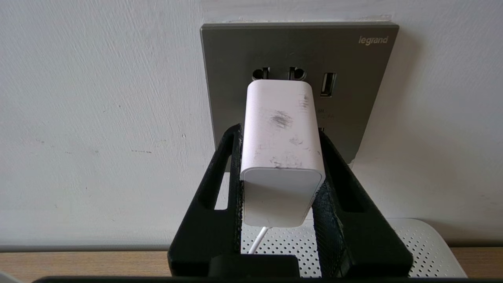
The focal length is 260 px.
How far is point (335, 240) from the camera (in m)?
0.076
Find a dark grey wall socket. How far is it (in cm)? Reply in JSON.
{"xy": [331, 54], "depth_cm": 12.4}
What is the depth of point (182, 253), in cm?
6.6
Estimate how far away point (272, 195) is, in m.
0.102
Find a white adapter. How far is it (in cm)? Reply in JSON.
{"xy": [281, 162], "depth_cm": 9.0}
